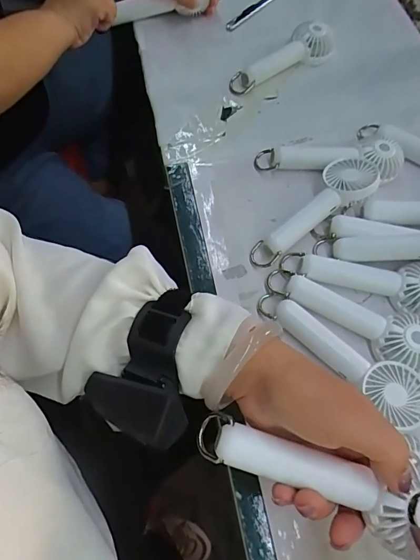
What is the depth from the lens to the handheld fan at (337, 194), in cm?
41.3
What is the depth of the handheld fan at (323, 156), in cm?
44.9
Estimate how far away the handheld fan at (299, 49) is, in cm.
51.1
